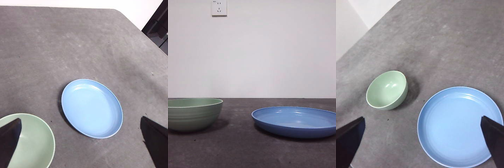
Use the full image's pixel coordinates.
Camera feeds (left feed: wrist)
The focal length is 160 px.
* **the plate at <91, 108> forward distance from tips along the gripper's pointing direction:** 33.4 cm
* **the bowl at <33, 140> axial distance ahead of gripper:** 19.4 cm
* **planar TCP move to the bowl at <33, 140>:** left: 11.1 cm; down: 18.0 cm
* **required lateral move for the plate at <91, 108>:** right
